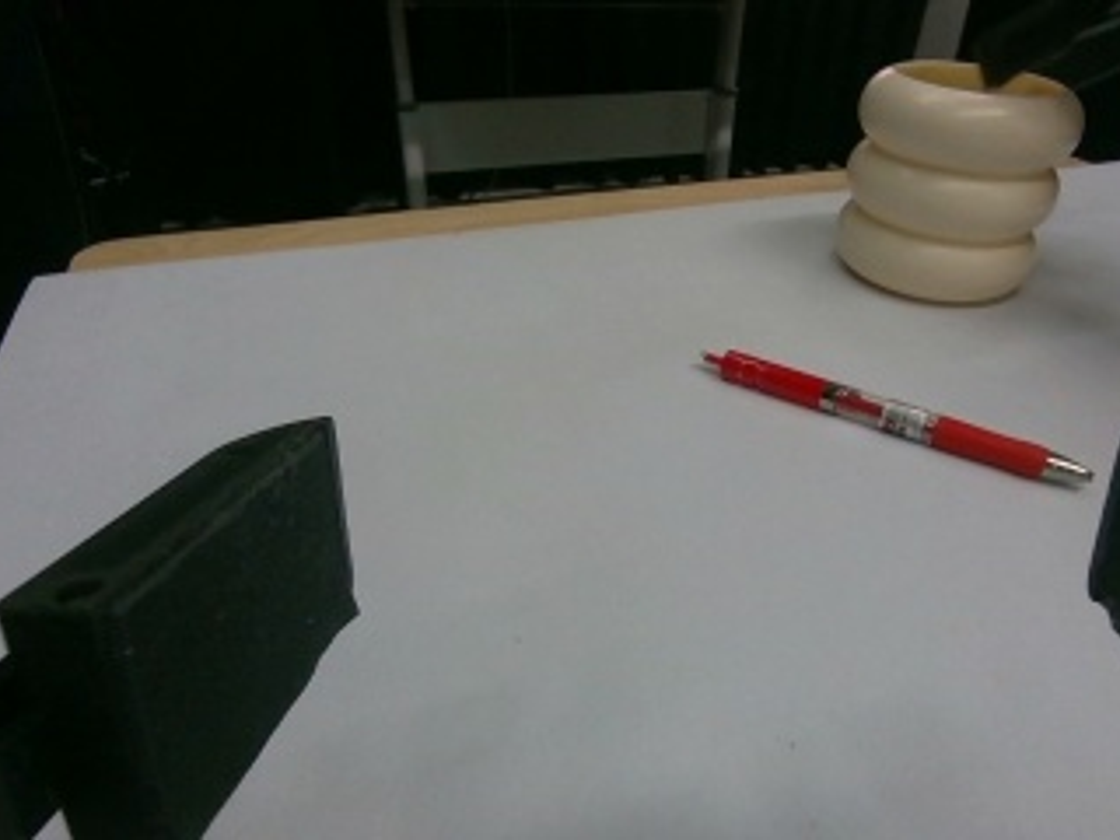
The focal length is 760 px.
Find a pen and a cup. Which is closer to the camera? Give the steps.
Pen: pixel (971, 442), depth ≈ 27.4 cm
Cup: pixel (964, 148), depth ≈ 33.9 cm
Compare the depths: 27.4 < 33.9
Closer: pen
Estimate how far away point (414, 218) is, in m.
0.498
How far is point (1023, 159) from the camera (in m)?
0.341
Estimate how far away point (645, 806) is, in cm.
16.8
